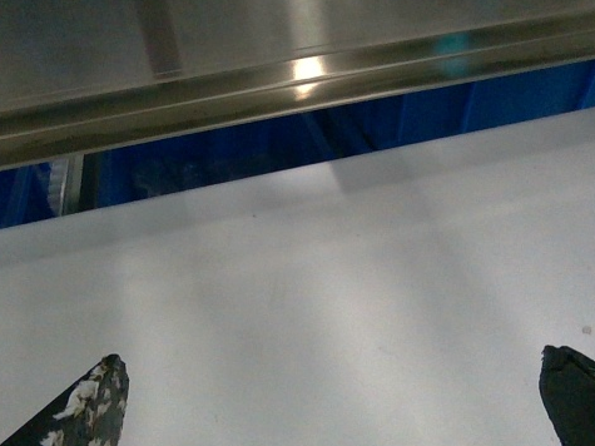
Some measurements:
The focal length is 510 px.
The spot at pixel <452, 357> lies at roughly 11 inches from the camera.
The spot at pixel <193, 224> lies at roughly 13 inches from the camera.
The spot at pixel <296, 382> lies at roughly 10 inches from the camera.
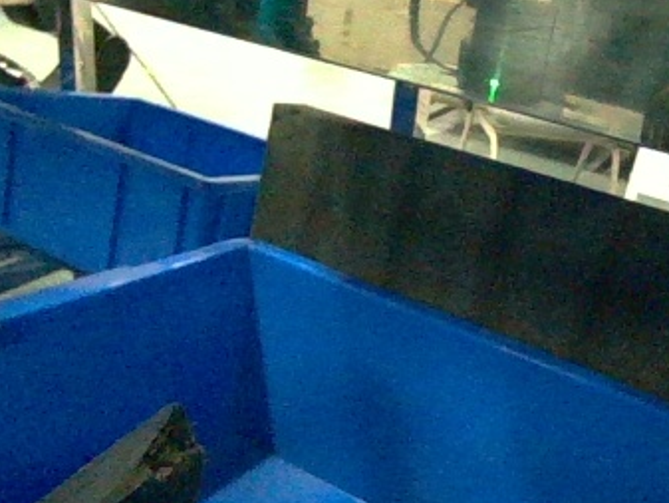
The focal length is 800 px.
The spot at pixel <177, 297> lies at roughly 23 inches from the camera.
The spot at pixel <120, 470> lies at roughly 4 inches from the camera.
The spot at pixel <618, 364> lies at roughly 19 inches from the camera.
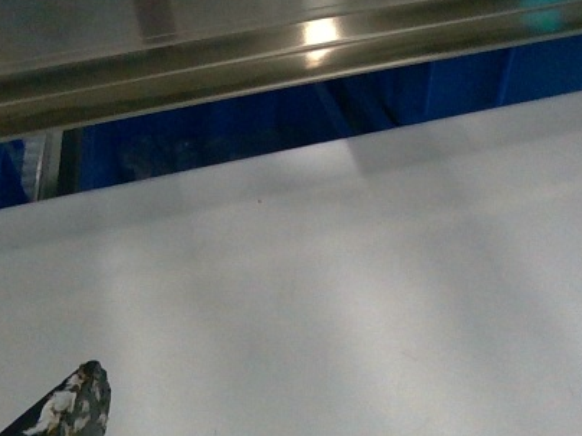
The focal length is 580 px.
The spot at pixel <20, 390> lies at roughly 11 inches from the camera.
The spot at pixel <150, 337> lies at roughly 11 inches from the camera.
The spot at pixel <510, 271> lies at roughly 12 inches from the camera.
